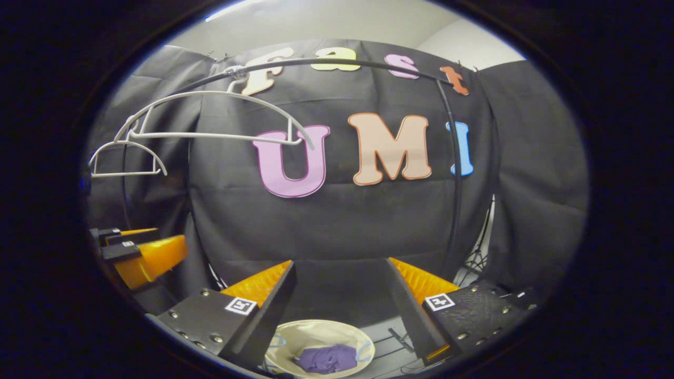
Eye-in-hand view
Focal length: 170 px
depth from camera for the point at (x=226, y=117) ~0.535 m.
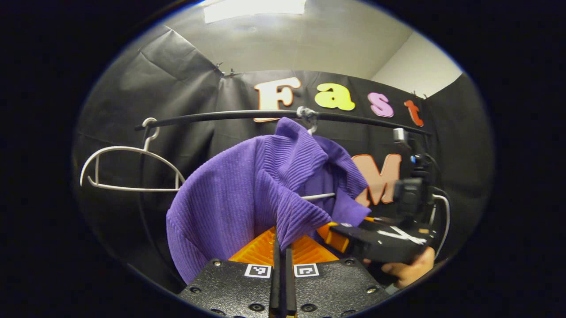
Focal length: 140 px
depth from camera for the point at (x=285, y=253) ~0.087 m.
